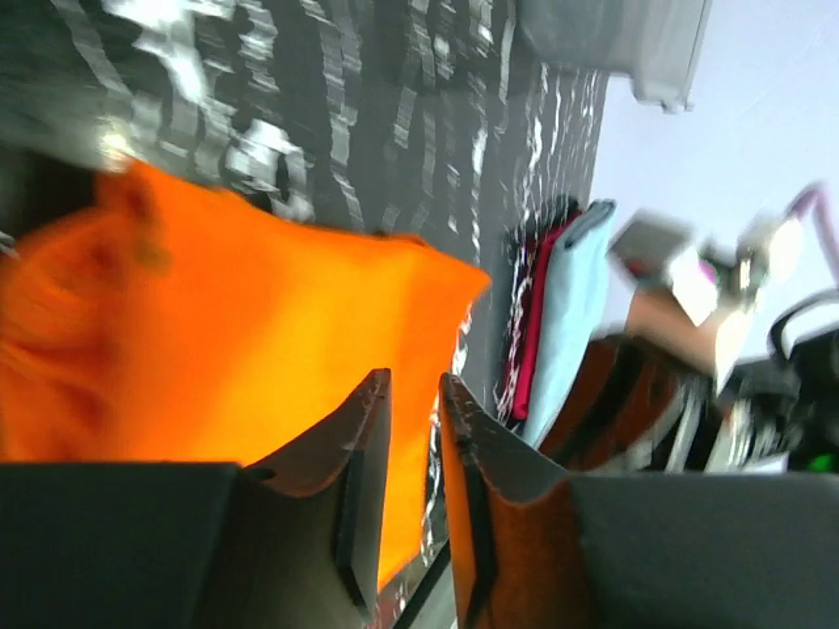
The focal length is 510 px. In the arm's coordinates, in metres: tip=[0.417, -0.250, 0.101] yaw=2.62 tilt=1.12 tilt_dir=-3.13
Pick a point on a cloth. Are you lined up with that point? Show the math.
Cloth: pixel (578, 269)
Spot straight below the gripper: (278, 344)
Offset right in the image: about 0.405 m
Offset up in the image: about -0.074 m (measured in the arm's xy plane; from this camera angle, the point appears above the landing spot)
Image right, in the arm's axes = (cos(yaw), sin(yaw)) = (cos(2.62), sin(2.62)) = (-0.867, 0.498)
Image up, in the arm's axes = (-sin(yaw), cos(yaw)) = (-0.498, -0.867)
Move = offset right * image right + offset up * image up = 0.405 * (-0.867, 0.498) + (-0.074) * (-0.498, -0.867) = (-0.314, 0.266) m
Goal = tip + move = (0.417, -0.250) + (-0.314, 0.266) = (0.103, 0.016) m
Length of the move = sqrt((-0.314)^2 + 0.266^2) = 0.412 m
Lined up (within 0.02 m)? 0.412 >= 0.02, so no
